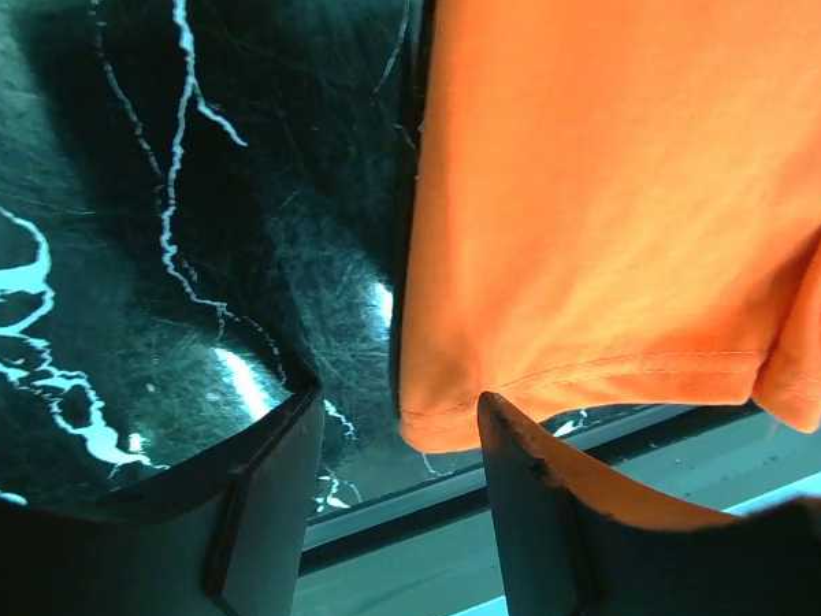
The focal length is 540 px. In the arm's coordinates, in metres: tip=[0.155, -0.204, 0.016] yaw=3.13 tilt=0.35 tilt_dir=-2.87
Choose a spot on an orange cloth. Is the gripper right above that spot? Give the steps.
Orange cloth: pixel (626, 232)
Spot straight below the gripper: (387, 378)
Offset right in the image ≈ 0.063 m
Offset up in the image ≈ 0.041 m
Image right, in the arm's axes = (cos(yaw), sin(yaw)) = (cos(3.13), sin(3.13)) = (-1.000, 0.012)
Image up, in the arm's axes = (-sin(yaw), cos(yaw)) = (-0.012, -1.000)
Move = offset right × image right + offset up × image up = 0.063 × (-1.000, 0.012) + 0.041 × (-0.012, -1.000) = (-0.063, -0.040) m
Goal = tip + move = (0.155, -0.204) + (-0.063, -0.040) = (0.092, -0.244) m
Distance to move = √((-0.063)² + (-0.040)²) = 0.075 m
Lined up (within 0.02 m)? 0.075 ≥ 0.02, so no
